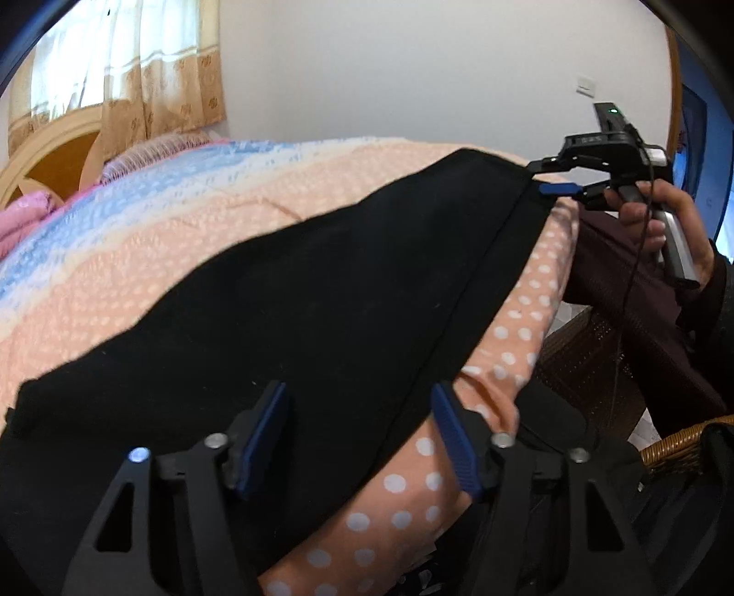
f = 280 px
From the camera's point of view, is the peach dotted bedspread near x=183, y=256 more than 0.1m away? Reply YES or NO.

YES.

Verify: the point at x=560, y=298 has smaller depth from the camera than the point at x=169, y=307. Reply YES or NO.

NO.

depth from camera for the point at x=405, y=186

~0.267m.

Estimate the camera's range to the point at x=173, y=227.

~0.294m.

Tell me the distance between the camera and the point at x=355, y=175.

~0.358m.

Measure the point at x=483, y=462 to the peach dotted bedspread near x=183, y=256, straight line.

~0.270m.

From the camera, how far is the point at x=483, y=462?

~0.067m.

